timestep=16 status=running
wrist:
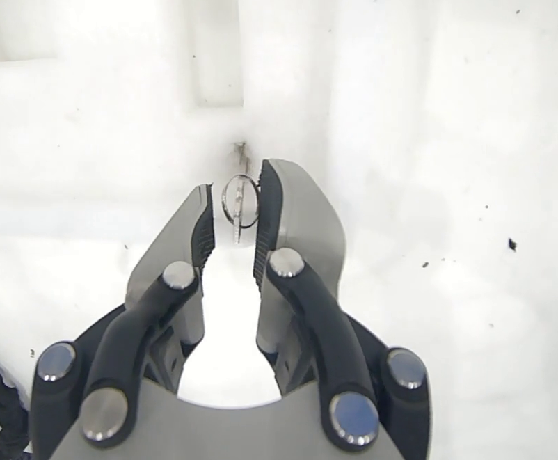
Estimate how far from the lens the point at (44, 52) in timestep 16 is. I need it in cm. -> 13.3 centimetres, roughly.
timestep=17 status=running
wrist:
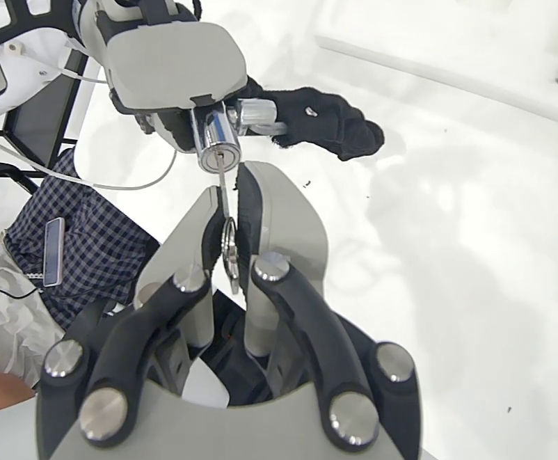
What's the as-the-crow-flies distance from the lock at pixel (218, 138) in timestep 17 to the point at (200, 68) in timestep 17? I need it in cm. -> The distance is about 3.3 centimetres.
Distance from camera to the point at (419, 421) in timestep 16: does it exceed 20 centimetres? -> no
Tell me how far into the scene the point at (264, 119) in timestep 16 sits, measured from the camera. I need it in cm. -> The depth is 15.0 centimetres.
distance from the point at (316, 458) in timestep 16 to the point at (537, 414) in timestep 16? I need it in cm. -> They're about 28.6 centimetres apart.
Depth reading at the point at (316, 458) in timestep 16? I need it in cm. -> About 6.0 centimetres.
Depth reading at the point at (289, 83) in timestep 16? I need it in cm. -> About 14.1 centimetres.
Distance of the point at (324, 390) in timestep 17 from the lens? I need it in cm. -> 6.6 centimetres, roughly.
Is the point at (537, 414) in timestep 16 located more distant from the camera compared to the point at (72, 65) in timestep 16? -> yes
